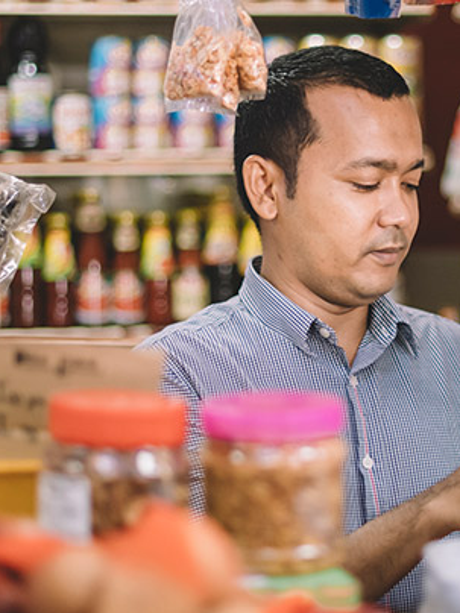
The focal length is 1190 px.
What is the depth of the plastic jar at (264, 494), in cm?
84.6
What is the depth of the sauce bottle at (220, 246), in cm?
400.4
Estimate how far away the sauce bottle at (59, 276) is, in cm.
394.7
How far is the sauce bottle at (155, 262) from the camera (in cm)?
400.0
